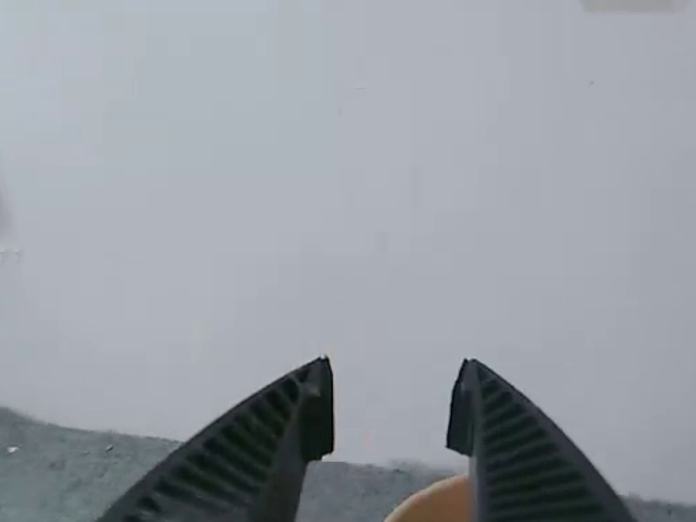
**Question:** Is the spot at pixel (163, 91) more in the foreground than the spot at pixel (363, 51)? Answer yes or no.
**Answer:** No.

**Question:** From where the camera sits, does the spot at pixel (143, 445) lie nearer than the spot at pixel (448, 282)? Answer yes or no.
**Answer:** No.

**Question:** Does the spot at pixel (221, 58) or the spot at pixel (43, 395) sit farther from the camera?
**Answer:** spot at pixel (43, 395)

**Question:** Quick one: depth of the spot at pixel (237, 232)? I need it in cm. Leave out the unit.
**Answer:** 51.0

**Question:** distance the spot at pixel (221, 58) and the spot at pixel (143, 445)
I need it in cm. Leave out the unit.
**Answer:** 34.6

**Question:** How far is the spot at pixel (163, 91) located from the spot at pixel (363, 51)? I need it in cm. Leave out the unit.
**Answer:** 17.3

